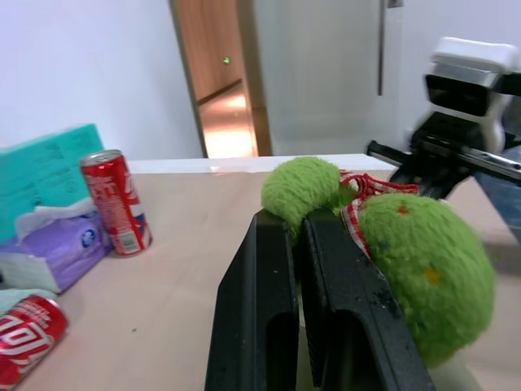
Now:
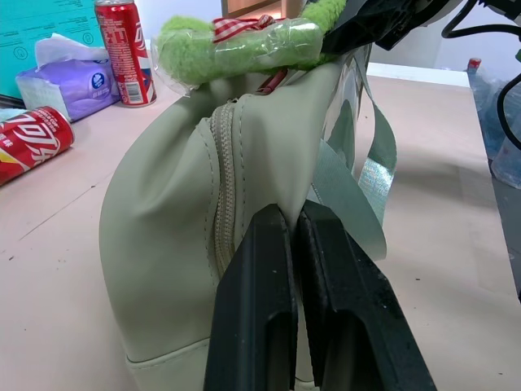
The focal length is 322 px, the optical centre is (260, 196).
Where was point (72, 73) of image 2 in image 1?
[58, 239]
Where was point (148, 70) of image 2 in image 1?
[142, 216]
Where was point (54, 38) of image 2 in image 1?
[39, 211]
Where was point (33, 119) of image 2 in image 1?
[19, 320]
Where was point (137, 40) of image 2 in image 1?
[128, 190]
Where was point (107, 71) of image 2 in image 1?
[97, 224]
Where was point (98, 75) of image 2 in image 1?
[88, 232]
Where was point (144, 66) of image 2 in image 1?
[137, 213]
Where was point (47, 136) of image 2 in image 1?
[37, 337]
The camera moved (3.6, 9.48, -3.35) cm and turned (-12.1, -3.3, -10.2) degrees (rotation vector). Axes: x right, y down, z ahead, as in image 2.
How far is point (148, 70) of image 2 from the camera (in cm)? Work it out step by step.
Same point in image 1: (142, 216)
Lens distortion: small
Corrected for the turn = (142, 216) rotated by (12.1, 3.3, 10.2) degrees = (165, 129)
Parallax in y = 129 - 70 = 59 px
Pixels from centre = 129 - 196 = -67 px
Depth = (focal length * move down - pixels from centre * move ahead) / parallax = (322 * 9.48 - (-67) * (-3.35)) / 59 = (3052.56 - 224.45) / 59 = 2828.11 / 59 = 47.9 cm
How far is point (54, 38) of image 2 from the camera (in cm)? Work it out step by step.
Same point in image 1: (39, 211)
Lens distortion: small
Corrected for the turn = (39, 211) rotated by (12.1, 3.3, 10.2) degrees = (67, 106)
Parallax in y = 106 - 38 = 68 px
Pixels from centre = 106 - 196 = -90 px
Depth = (focal length * move down - pixels from centre * move ahead) / parallax = (322 * 9.48 - (-90) * (-3.35)) / 68 = (3052.56 - 301.5) / 68 = 2751.06 / 68 = 40.5 cm
